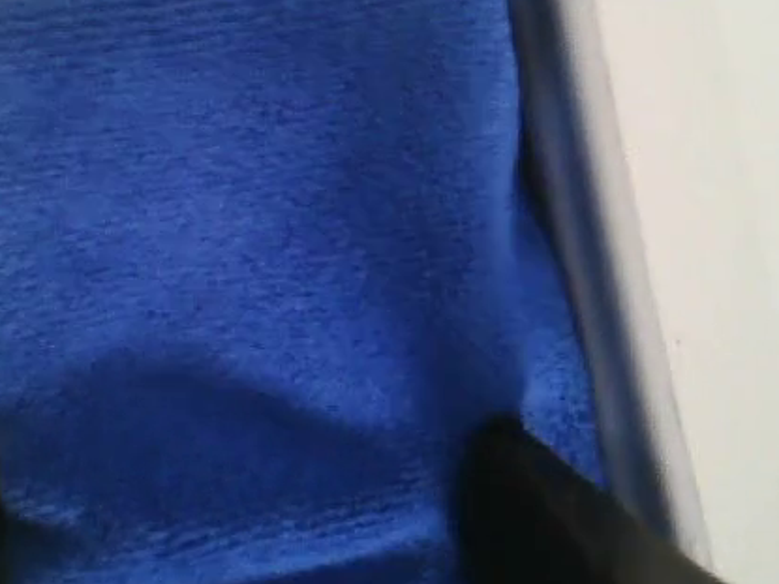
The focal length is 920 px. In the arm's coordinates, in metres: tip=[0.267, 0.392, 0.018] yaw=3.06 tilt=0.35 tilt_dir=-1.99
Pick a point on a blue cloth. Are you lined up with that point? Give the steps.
Blue cloth: pixel (220, 260)
Where the gripper would land: (257, 487)
Error right in the picture ≈ -0.008 m
Error up in the picture ≈ 0.030 m
Picture right, in the arm's axes = (cos(yaw), sin(yaw)) = (cos(3.06), sin(3.06)) = (-0.997, 0.082)
Picture up, in the arm's axes = (-sin(yaw), cos(yaw)) = (-0.082, -0.997)
Move = error right × picture right + error up × picture up = -0.008 × (-0.997, 0.082) + 0.030 × (-0.082, -0.997) = (0.006, -0.031) m
New position = tip + move = (0.267, 0.392) + (0.006, -0.031) = (0.273, 0.361) m
Distance to move = √(0.006² + (-0.031)²) = 0.032 m
Lined up (within 0.02 m)? 0.032 ≥ 0.02, so no
